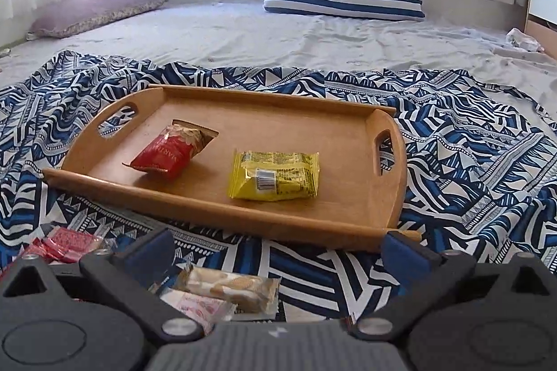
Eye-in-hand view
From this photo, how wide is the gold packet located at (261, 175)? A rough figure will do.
8 cm

